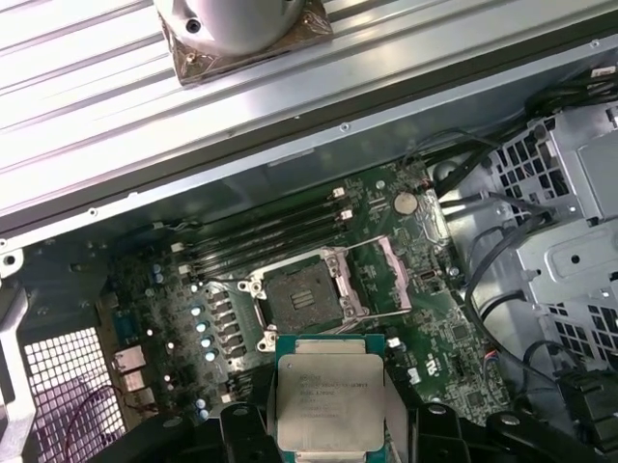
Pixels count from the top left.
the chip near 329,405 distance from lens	6.0 inches
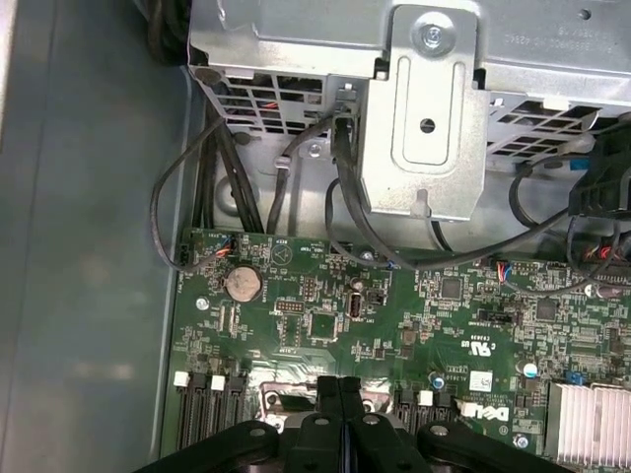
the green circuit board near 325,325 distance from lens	9.1 inches
